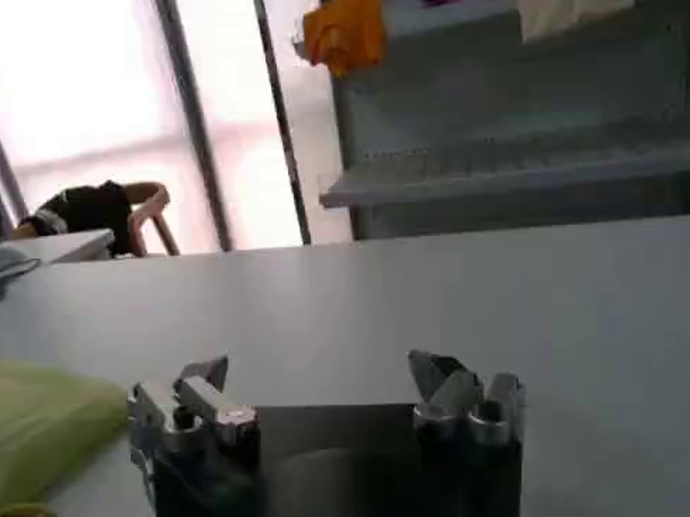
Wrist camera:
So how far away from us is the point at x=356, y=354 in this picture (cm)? Measured from the camera, the point at x=356, y=354 is 37.4 centimetres away.
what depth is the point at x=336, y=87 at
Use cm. Along the camera's viewing axis, the point at x=336, y=87 is 144.5 centimetres out.
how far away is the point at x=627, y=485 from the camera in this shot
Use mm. The z-distance from the camera to the point at x=627, y=485 is 230 millimetres.
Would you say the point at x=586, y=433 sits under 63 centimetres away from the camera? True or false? true
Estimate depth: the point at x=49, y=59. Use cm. The depth of the point at x=49, y=59 is 198.0 centimetres.
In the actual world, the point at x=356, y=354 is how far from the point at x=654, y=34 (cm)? The point at x=356, y=354 and the point at x=654, y=34 sit about 128.0 centimetres from each other.
